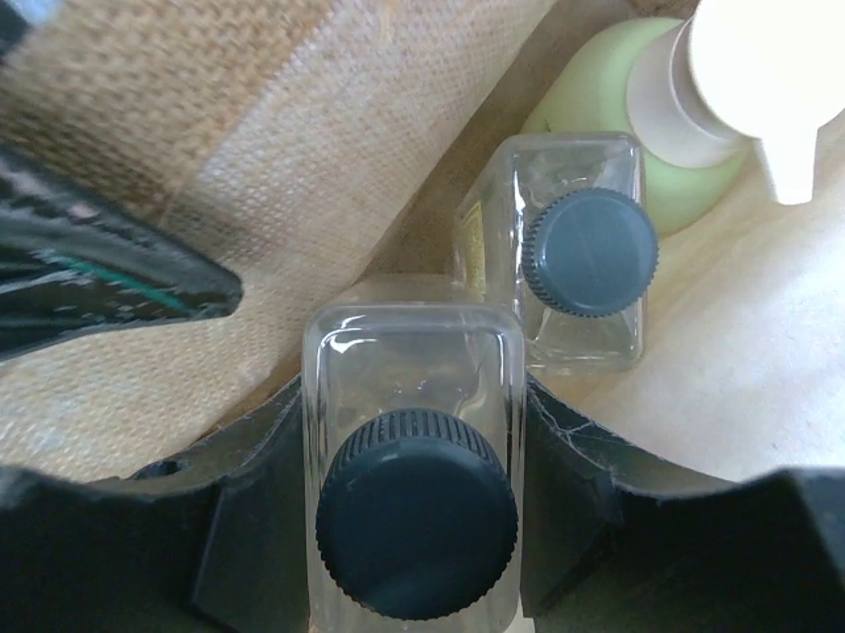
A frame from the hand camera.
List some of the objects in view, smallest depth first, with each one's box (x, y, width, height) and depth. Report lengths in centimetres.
black plastic handle: [0, 144, 243, 217], 7.8 cm
burlap bag: [0, 0, 845, 480], 11.3 cm

